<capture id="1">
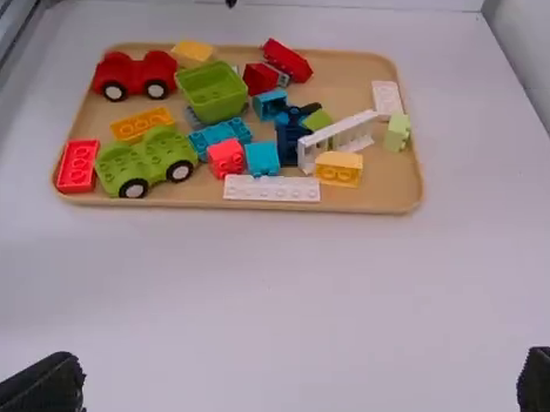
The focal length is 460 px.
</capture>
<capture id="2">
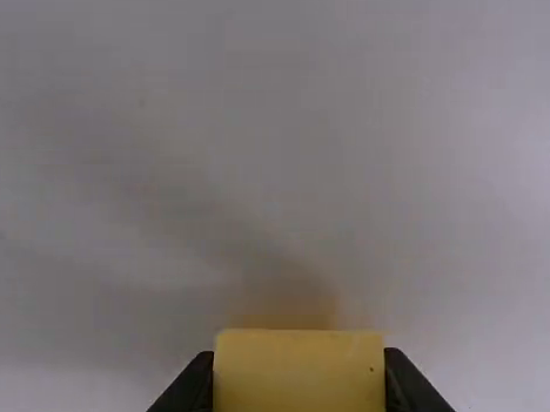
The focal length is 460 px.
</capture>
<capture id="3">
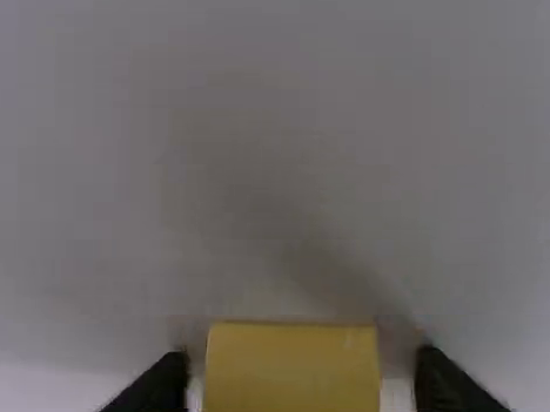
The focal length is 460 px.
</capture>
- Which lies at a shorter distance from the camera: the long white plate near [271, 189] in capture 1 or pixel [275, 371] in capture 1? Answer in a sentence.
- Pixel [275, 371] in capture 1 is the nearer one.
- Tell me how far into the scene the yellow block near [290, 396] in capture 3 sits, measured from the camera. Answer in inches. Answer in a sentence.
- The camera is 3.0 inches from the yellow block near [290, 396] in capture 3.
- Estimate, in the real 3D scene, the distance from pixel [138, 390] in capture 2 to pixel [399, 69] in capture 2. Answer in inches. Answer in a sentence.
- The distance is about 3.7 inches.
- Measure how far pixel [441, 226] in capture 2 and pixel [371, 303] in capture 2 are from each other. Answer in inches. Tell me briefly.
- Approximately 1.0 inches.
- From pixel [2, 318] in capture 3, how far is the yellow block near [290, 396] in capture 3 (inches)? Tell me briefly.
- Somewhere around 2.3 inches.
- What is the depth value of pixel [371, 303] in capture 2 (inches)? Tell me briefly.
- Roughly 4.3 inches.
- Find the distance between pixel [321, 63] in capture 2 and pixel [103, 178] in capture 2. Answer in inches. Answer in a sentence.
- That's roughly 1.8 inches.
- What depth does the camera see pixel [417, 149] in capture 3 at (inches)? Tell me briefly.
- Around 2.5 inches.
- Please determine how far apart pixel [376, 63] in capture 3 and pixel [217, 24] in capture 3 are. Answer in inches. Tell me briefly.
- Just about 0.8 inches.
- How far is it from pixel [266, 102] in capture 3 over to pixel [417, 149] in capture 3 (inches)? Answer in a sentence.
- It's about 0.9 inches.
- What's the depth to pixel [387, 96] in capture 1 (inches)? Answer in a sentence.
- Its depth is about 22.1 inches.
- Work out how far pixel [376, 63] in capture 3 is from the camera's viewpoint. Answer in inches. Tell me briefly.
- Looks like 2.2 inches.
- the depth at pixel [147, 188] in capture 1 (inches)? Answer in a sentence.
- The camera is 18.1 inches from pixel [147, 188] in capture 1.
